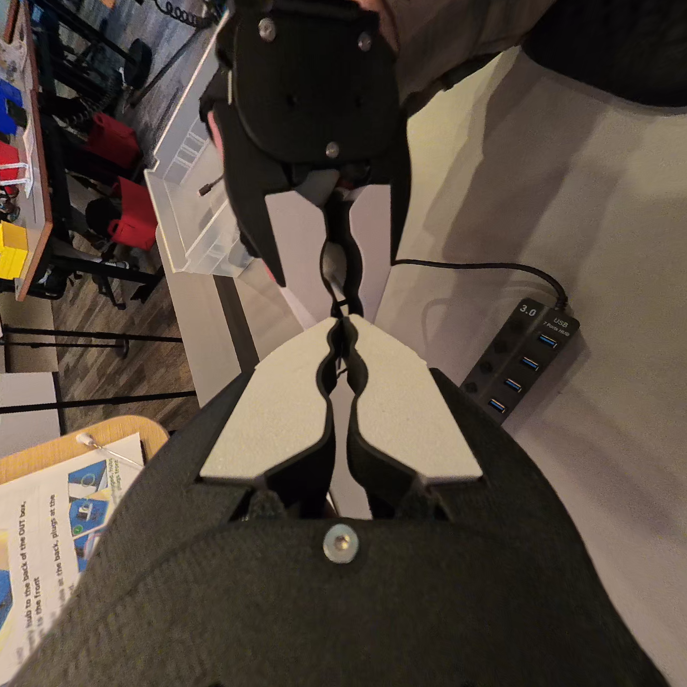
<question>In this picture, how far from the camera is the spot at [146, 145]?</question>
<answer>2592 millimeters</answer>
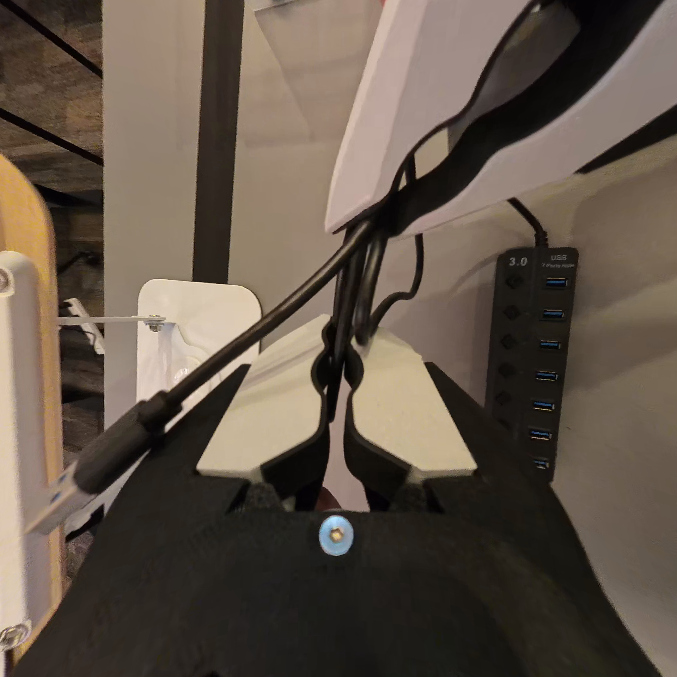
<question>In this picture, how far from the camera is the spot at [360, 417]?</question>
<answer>75 millimeters</answer>
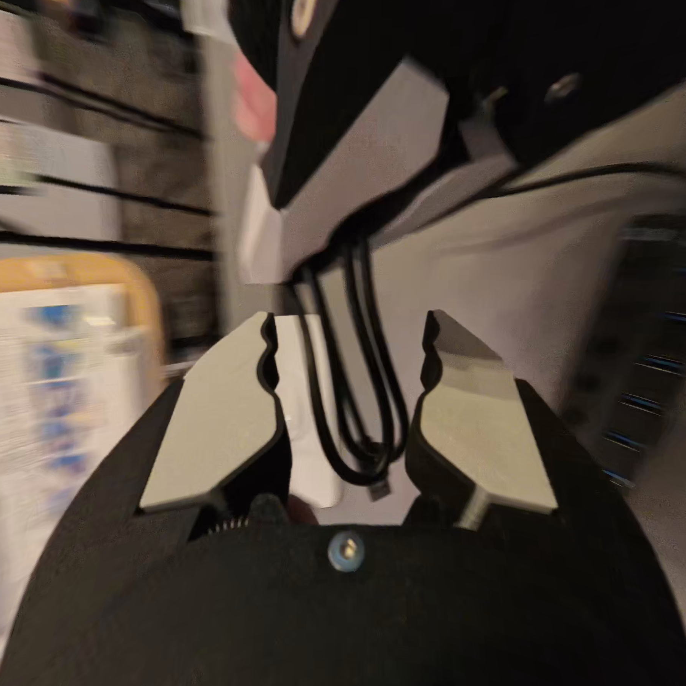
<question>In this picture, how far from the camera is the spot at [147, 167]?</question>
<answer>2914 millimeters</answer>
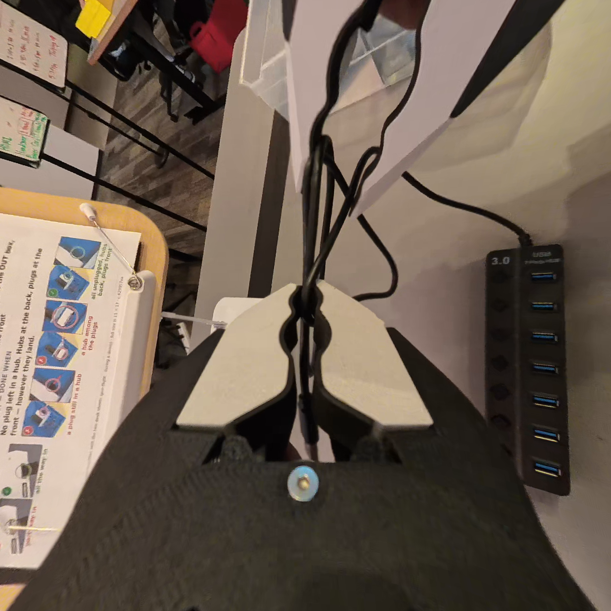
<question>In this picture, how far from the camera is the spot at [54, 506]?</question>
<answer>207 millimeters</answer>
